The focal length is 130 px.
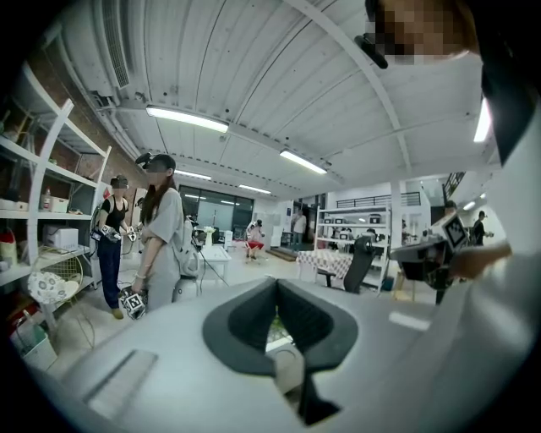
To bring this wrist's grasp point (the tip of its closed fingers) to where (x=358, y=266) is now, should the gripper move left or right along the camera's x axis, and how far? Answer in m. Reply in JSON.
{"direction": "right", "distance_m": 0.887}

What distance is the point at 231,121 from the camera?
182.9 centimetres

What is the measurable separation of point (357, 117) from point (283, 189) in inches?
129.22

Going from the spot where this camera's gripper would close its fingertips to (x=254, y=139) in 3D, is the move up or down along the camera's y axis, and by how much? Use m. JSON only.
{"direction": "up", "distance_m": 1.388}

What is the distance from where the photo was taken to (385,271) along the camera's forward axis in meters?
2.260

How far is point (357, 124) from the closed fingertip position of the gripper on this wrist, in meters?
2.462

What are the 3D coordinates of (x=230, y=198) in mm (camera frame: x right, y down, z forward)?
(-1672, -682, 4775)

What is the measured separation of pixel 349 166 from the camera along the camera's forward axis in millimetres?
2813

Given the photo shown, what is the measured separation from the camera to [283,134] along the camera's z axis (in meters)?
2.125

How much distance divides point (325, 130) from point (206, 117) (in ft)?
6.100

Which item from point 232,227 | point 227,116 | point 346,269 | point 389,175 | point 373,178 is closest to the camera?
point 227,116

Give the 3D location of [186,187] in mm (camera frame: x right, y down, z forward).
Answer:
(-3359, -1103, 4310)

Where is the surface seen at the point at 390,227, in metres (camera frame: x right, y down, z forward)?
(2.750, 0.283, 2.361)

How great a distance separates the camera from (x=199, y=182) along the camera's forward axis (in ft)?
14.457

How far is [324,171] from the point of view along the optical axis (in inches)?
98.95

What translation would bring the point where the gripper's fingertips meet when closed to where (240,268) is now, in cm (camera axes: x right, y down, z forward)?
(-86.6, 132.0, 301.6)

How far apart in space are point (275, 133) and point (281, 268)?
3.330 metres

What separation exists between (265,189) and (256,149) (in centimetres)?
186.1

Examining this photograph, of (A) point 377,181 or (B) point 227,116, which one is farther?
(A) point 377,181

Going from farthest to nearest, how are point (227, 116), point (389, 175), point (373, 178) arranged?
1. point (373, 178)
2. point (389, 175)
3. point (227, 116)

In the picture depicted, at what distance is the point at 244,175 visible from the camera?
394.2 centimetres

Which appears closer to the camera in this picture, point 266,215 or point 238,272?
point 238,272

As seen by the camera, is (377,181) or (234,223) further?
(234,223)

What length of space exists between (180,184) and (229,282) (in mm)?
4214

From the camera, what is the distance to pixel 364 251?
1.124m

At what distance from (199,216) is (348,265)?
5010 millimetres

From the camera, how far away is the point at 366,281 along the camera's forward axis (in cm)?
226.7
